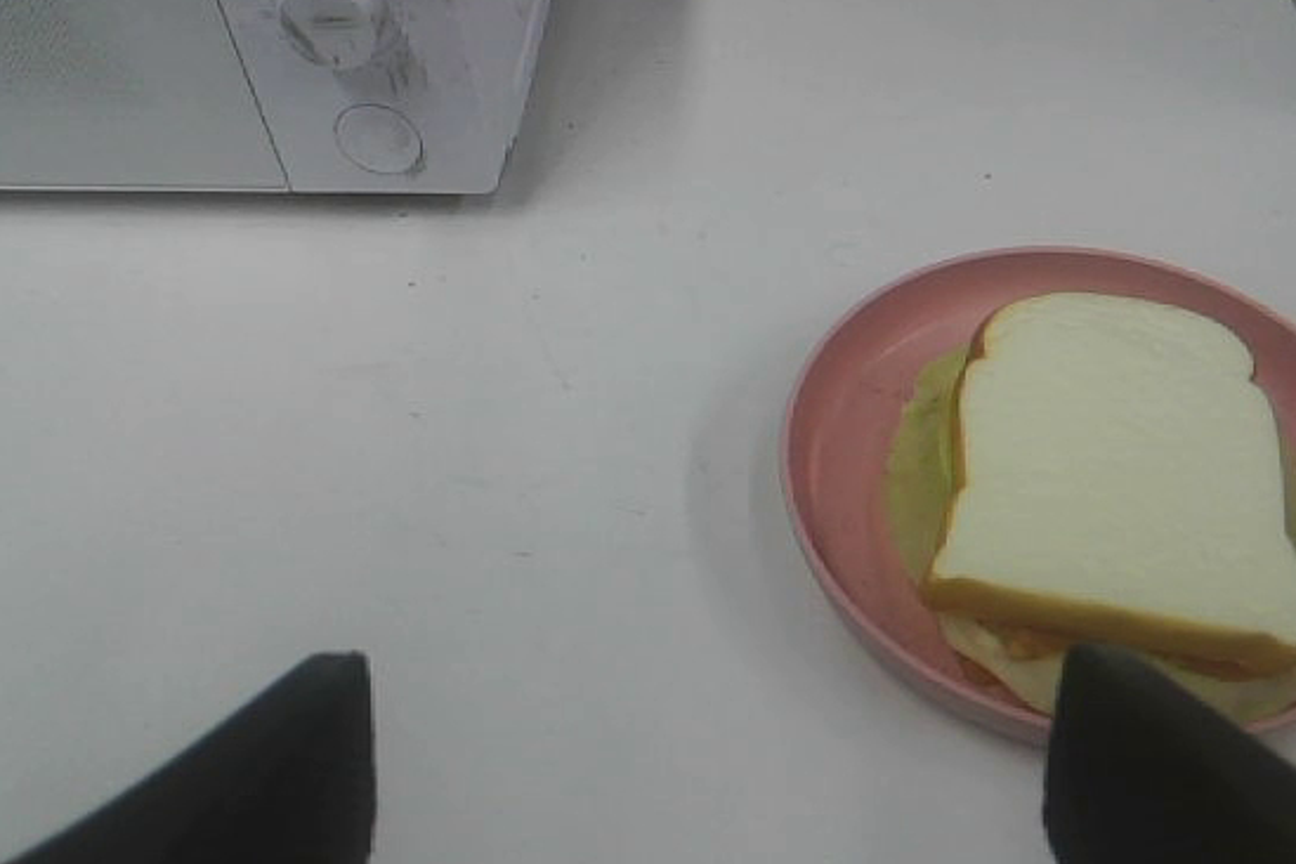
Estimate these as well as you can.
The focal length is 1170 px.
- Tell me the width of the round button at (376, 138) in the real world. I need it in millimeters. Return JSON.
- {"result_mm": 36}
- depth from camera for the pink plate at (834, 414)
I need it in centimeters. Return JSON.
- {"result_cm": 44.2}
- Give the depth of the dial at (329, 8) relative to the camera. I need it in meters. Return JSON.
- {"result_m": 0.435}
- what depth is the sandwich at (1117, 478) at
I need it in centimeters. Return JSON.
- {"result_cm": 36.8}
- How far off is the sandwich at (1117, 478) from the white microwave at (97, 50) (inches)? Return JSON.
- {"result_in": 16.5}
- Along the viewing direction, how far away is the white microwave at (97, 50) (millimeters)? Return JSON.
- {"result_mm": 472}
